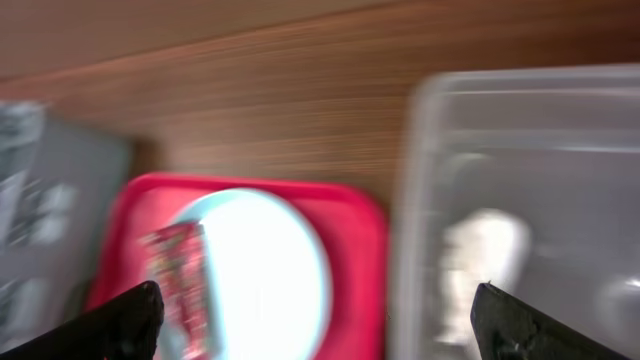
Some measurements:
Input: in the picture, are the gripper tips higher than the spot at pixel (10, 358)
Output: Yes.
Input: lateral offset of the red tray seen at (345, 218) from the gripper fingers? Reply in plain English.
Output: From here, 2.4 centimetres to the right.
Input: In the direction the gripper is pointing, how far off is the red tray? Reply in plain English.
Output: The red tray: 17.8 centimetres.
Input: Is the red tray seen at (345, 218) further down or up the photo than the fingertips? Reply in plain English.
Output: In the photo, the red tray seen at (345, 218) appears further up.
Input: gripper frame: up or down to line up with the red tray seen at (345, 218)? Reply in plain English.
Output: It's down in the gripper's frame.
